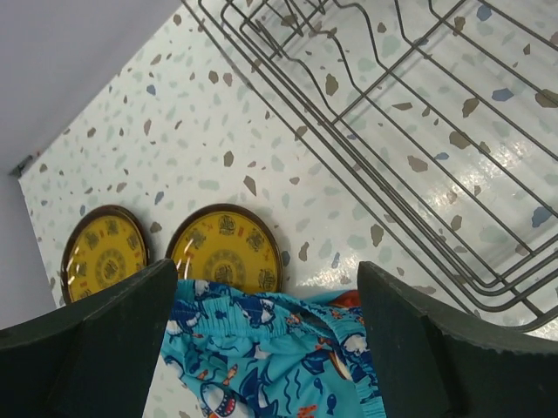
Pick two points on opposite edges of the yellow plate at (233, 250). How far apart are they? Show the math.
Actual span ≈ 8.6 cm
Edge pixels: (221, 282), (238, 207)
Span in the image = √((238 − 221)² + (282 − 207)²) = 77 px
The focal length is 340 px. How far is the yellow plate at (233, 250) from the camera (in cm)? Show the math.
Distance from the camera = focal length × actual span / span in the image = 340 × 8.6 / 77 = 38.0 cm
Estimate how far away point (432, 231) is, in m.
0.297
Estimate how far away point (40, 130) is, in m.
0.557
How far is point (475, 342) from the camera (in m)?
0.064
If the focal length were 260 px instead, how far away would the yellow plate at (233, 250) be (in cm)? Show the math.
Distance from the camera = focal length × actual span / span in the image = 260 × 8.6 / 77 = 29.0 cm
